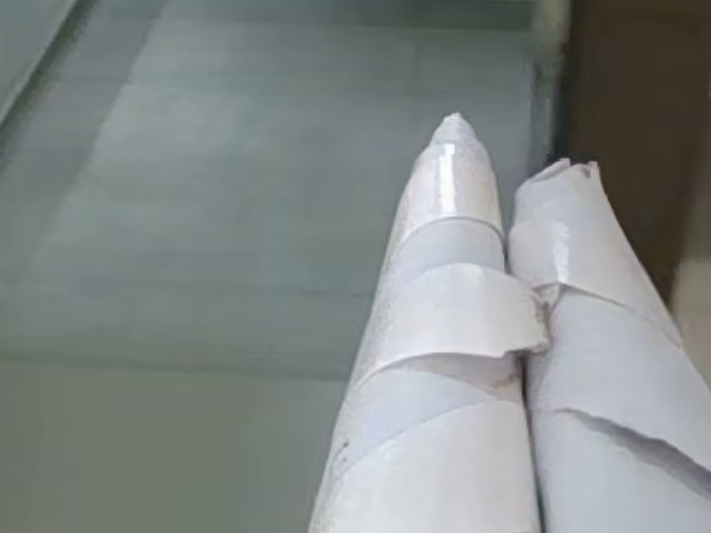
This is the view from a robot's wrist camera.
How far does the camera sit from the spot at pixel (241, 23)? No need to be exact. -> Approx. 691 millimeters
Distance of the spot at pixel (31, 478) from the lens? No need to be exact. -> Approx. 1052 millimeters
Report the point-to-point distance between the spot at pixel (31, 478) and the spot at pixel (43, 332). No need to be exact. -> Approx. 206 millimeters
From the viewpoint of this shot, is the spot at pixel (43, 332) under 400 millimeters away? -> No
